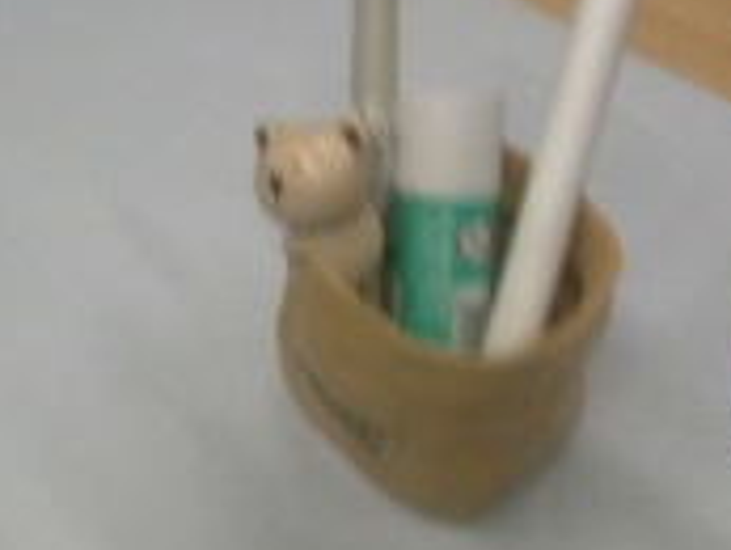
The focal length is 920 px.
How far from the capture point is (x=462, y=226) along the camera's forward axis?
0.748ft

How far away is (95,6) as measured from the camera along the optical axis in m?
0.427

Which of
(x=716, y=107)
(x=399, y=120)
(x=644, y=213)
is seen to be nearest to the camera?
(x=399, y=120)

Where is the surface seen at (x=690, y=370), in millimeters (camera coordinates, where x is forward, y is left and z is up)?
(294, -94, -27)

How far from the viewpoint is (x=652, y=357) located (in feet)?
0.975

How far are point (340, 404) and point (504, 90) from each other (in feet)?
0.614

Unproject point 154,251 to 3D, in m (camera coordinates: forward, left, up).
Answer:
(0.323, 0.076, 0.008)

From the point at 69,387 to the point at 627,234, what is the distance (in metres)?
0.192

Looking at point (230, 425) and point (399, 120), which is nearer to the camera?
point (399, 120)

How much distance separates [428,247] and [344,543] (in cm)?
8.5

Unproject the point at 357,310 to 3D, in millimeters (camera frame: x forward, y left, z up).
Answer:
(210, 3, -8)

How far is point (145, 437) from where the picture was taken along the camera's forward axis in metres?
0.274

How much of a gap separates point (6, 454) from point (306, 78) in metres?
0.201

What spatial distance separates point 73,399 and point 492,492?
128mm

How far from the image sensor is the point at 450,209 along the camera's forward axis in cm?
22.8

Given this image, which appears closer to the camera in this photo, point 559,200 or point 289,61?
point 559,200

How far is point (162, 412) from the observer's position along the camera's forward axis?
11.04 inches

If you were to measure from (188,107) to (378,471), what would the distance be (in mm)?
190

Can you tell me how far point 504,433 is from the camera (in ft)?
0.753

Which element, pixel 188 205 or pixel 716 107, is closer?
pixel 188 205

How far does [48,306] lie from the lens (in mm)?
306

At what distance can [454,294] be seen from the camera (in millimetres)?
231

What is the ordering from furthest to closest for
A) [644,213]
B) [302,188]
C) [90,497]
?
[644,213] → [90,497] → [302,188]
